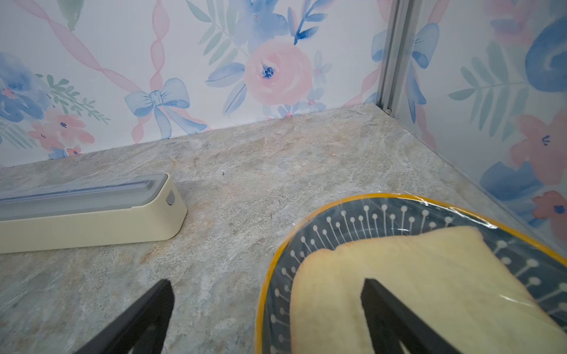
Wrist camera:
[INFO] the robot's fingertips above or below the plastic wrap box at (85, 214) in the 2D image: below
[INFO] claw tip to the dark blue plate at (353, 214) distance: 12.3 centimeters
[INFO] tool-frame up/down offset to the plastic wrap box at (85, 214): 4.3 centimeters down
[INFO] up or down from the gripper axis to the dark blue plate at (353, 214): down
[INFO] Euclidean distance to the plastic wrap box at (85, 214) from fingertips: 23.7 centimeters
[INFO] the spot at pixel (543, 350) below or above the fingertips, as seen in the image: below
